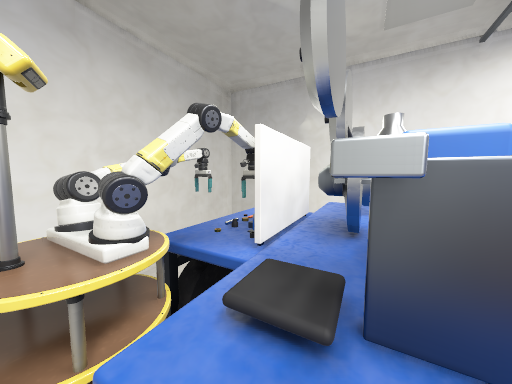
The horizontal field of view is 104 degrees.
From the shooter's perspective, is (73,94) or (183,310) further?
(73,94)

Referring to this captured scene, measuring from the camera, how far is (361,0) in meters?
2.39

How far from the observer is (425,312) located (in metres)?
0.32

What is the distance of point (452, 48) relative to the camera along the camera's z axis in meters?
3.13

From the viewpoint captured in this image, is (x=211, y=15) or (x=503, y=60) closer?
(x=211, y=15)

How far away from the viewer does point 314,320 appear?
0.34 metres

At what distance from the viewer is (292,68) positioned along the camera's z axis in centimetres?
393.3

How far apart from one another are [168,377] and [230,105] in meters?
5.47

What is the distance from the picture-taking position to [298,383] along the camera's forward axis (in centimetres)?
29.4

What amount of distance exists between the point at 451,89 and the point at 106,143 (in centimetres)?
522.1

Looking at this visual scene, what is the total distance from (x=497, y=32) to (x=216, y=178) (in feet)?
17.02

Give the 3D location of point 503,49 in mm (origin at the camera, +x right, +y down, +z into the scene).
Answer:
(3535, -2035, 2882)

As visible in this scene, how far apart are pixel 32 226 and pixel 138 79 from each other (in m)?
2.37

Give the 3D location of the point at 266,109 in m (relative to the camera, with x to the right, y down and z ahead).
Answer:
(0.245, -1.925, 4.710)

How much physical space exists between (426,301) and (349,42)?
3963 mm

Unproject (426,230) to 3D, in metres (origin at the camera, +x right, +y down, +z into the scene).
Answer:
(0.265, 0.060, 0.313)

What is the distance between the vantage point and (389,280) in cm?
34.2

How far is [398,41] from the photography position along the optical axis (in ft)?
10.24

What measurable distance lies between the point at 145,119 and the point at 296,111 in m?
2.94

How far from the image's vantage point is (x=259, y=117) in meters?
4.81

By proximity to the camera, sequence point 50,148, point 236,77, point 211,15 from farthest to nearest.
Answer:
point 236,77, point 211,15, point 50,148

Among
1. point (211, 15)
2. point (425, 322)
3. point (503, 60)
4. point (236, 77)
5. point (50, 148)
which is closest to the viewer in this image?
point (425, 322)
